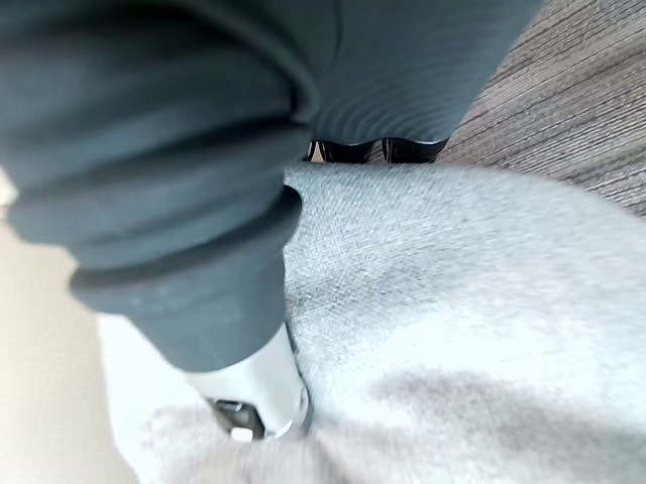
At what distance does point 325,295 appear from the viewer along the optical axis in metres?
0.09

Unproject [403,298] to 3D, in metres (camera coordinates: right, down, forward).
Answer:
(0.024, 0.012, 0.085)

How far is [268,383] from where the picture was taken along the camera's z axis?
8.2cm

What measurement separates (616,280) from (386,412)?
7.8 centimetres

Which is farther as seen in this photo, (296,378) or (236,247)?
(296,378)

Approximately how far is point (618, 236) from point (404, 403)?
0.08m

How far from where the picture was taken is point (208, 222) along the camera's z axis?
0.195ft

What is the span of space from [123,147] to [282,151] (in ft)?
0.09

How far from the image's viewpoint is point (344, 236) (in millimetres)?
89

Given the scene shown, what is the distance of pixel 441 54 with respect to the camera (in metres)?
0.08

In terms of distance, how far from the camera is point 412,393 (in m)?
0.09

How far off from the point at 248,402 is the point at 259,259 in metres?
0.04

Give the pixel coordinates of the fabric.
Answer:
(486,304)

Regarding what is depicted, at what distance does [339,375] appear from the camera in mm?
91

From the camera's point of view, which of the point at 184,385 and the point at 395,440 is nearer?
the point at 395,440

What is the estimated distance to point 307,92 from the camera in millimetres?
68

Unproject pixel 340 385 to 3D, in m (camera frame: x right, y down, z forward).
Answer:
(0.008, 0.039, 0.092)

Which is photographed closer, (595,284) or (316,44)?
(316,44)
